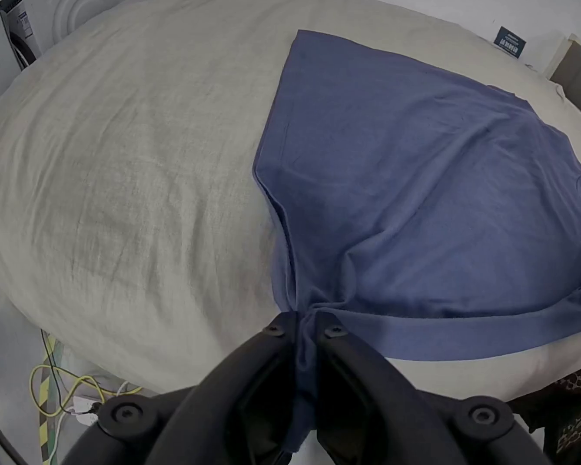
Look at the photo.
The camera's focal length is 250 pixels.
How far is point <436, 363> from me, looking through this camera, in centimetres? I'd estimate 15.2 cm.
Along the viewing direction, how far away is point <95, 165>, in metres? It's roughly 0.200 m from the lens.
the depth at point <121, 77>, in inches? Roughly 10.4 in.
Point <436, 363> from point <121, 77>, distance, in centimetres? It comes to 50.9 cm.
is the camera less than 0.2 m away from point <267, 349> yes
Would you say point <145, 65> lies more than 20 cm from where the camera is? yes
